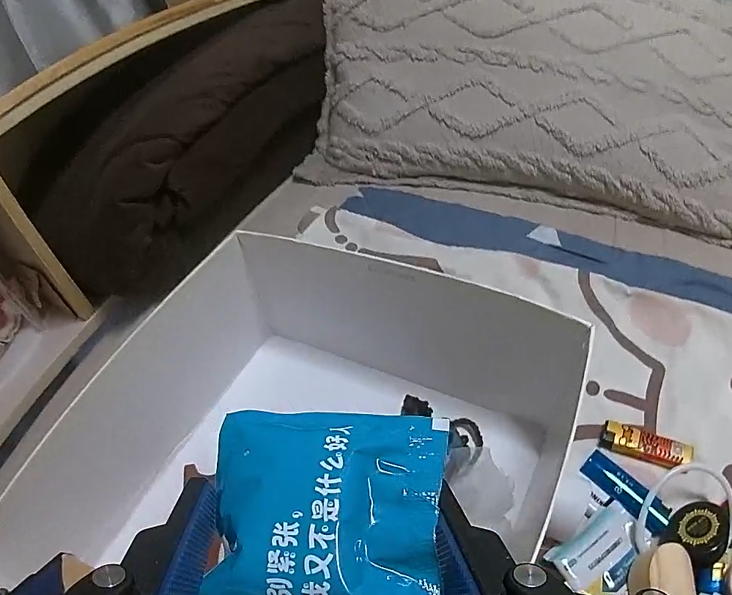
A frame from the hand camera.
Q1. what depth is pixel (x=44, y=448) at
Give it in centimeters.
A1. 20.6

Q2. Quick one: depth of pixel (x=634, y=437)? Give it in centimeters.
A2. 28.3

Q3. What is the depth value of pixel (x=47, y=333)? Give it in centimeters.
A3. 47.1

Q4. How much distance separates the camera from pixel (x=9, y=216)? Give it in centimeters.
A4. 36.1

